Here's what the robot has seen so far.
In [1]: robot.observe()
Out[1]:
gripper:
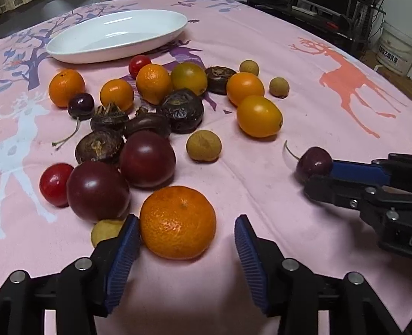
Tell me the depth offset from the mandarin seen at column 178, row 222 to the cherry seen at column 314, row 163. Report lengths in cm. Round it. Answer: 4 cm more distance.
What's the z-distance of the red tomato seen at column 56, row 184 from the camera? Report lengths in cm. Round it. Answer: Roughly 14 cm.
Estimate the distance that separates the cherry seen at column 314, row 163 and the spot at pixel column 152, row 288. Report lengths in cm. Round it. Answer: It comes to 13 cm.
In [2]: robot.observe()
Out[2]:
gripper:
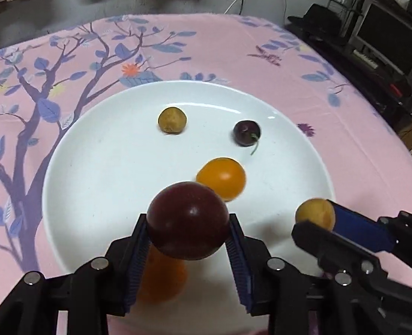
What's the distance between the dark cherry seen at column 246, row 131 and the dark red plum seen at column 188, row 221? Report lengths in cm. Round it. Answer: About 15 cm.
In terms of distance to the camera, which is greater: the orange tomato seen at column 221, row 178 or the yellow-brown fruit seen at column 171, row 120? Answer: The yellow-brown fruit.
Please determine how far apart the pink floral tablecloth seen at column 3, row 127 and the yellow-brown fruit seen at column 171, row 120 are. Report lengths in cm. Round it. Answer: About 22 cm, straight-line.
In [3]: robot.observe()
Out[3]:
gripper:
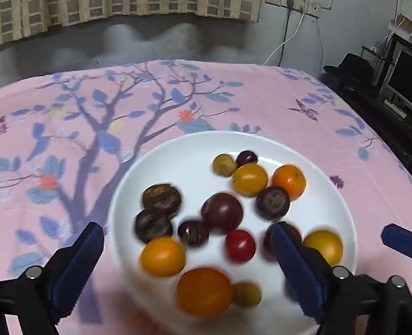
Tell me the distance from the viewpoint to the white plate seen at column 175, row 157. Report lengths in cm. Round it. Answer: Looks like 27 cm.
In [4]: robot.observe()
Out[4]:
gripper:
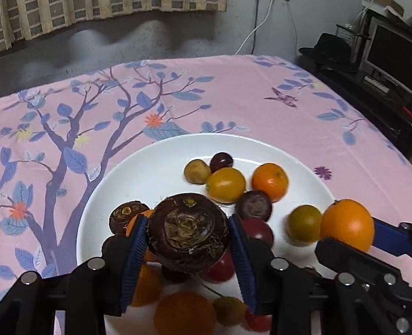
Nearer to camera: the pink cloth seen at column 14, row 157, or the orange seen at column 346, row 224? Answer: The orange, I think.
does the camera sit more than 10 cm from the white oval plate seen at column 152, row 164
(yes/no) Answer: yes
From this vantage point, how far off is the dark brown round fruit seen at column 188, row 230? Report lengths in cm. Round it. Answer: 10 cm.
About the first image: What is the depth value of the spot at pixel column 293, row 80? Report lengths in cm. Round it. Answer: I'd say 28 cm.
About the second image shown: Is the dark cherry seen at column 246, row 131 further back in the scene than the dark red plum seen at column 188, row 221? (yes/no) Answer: yes
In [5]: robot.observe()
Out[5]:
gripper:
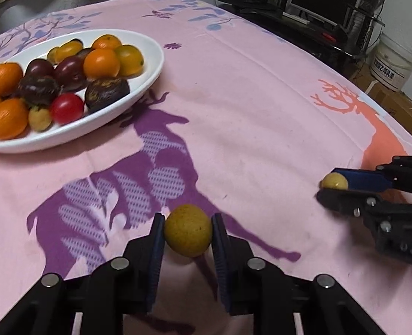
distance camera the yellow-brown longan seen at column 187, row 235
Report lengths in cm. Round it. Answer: Somewhere near 10 cm.
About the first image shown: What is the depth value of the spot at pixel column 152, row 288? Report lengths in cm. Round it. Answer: 12 cm from the camera.
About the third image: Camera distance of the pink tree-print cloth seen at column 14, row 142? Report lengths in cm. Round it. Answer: About 27 cm.
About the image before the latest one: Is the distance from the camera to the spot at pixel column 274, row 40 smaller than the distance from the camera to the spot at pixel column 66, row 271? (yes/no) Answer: no
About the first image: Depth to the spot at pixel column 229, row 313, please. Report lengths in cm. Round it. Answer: Approximately 11 cm.
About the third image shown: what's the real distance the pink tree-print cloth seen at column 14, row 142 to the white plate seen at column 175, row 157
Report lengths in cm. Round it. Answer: About 26 cm.
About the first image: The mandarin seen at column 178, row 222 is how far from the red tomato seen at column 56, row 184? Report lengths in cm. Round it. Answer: approx 9 cm
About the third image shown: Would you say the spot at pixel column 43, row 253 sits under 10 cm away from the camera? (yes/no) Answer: no
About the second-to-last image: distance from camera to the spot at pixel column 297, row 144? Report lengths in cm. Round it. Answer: I'd estimate 33 cm.
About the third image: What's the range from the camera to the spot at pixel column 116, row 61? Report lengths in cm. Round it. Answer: 83 cm.
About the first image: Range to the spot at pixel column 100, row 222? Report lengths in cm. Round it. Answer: The spot at pixel column 100, row 222 sits about 12 cm away.
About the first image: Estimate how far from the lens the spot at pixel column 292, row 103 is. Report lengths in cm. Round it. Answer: Approximately 24 cm.
